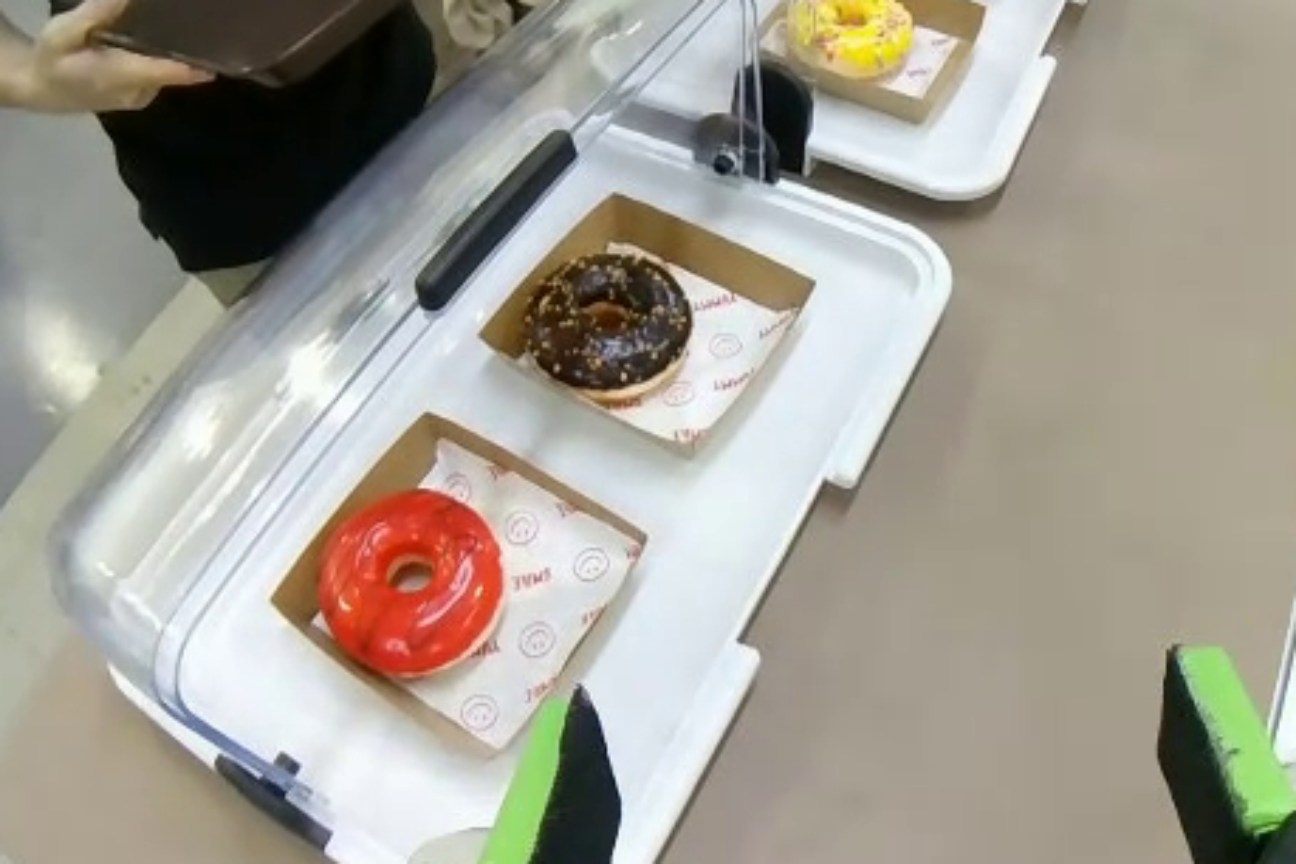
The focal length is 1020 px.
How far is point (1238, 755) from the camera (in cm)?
10.2
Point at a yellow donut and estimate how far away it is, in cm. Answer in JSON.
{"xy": [851, 24], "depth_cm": 80.2}
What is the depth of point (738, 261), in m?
0.62
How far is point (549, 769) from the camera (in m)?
0.11
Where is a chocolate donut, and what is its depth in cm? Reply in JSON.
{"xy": [605, 320], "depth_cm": 57.7}
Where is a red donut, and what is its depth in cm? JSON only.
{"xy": [410, 577], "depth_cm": 47.4}
